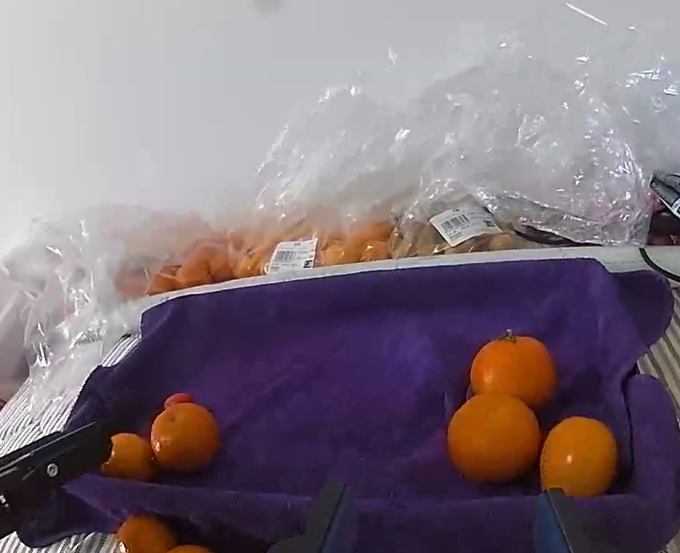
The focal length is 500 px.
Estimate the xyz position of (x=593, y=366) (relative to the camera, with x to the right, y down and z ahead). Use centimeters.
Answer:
(13.7, 4.6, 24.0)

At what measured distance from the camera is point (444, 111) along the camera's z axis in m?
0.446

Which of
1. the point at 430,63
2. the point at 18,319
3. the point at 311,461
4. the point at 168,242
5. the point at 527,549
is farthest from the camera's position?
the point at 18,319

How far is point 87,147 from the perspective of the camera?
0.586 m

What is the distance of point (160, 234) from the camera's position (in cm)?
50.2

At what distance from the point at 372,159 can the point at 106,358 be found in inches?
12.42

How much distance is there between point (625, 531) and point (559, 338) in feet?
0.504

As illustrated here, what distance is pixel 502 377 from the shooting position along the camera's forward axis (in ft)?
0.719

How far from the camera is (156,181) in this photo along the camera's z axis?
0.580 m

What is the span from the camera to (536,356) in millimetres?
219

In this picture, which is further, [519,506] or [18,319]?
[18,319]

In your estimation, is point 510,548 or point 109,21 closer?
point 510,548

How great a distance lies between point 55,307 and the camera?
0.435m

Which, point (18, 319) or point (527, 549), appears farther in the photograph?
point (18, 319)

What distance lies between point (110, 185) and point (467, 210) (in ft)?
1.505

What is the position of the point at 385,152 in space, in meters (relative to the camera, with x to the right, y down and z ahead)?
(0.041, -0.122, 0.474)

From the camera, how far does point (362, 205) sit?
472 mm

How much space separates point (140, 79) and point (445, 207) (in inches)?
15.86

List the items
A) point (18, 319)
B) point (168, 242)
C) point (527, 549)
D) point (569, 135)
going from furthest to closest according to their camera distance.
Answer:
point (18, 319) > point (168, 242) > point (569, 135) > point (527, 549)

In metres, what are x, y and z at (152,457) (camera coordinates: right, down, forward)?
(-0.112, 0.096, 0.256)

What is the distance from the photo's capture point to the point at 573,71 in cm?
32.7

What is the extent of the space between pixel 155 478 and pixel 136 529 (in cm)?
5.8

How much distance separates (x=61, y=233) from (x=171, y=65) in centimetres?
24.2
